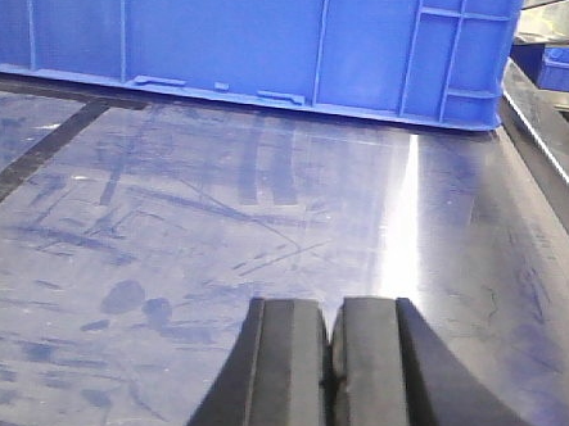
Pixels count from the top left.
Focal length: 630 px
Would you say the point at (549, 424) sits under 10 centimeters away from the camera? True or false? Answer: false
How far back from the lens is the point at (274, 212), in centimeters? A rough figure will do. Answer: 34 centimeters
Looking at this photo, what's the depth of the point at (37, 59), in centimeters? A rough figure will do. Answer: 47 centimeters
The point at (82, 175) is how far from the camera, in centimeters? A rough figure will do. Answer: 36 centimeters
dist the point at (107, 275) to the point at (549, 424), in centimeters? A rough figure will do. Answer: 18 centimeters
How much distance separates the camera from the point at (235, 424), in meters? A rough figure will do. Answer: 0.08 meters
